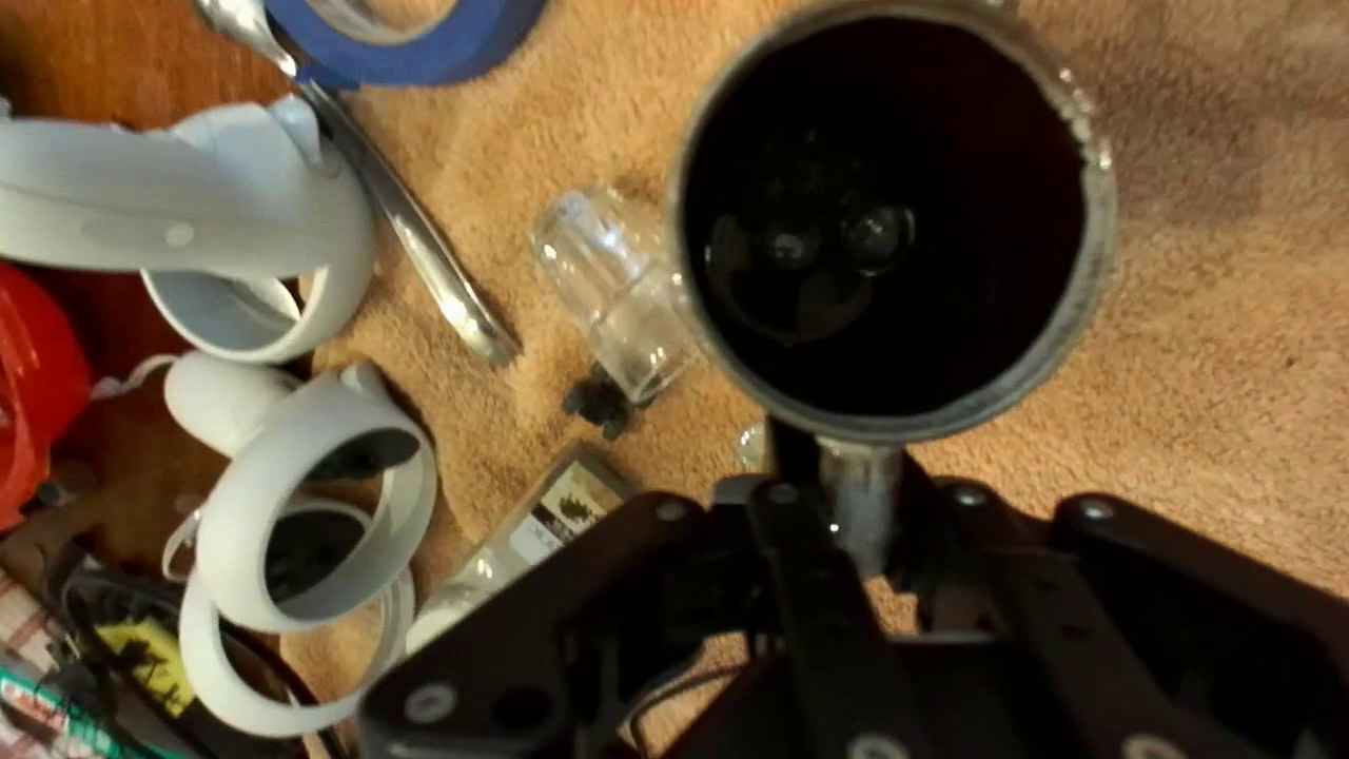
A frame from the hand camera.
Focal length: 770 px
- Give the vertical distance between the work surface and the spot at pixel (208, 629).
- It's 8.2 centimeters up.
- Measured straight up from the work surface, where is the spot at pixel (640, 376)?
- It's 3.5 centimeters up.
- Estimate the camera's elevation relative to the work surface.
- The camera is at 26.4 centimeters.
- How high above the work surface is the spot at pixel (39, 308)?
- Its height is 2.2 centimeters.
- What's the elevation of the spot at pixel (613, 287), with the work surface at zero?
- It's 3.5 centimeters up.
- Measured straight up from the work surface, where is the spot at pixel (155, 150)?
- Its height is 7.6 centimeters.
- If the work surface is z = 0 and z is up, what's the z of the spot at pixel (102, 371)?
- It's 0.0 centimeters up.
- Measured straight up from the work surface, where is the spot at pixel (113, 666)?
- Its height is 2.0 centimeters.
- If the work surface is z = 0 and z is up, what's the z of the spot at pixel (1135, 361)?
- Its height is 0.0 centimeters.
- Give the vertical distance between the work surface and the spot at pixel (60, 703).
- Its height is 2.2 centimeters.
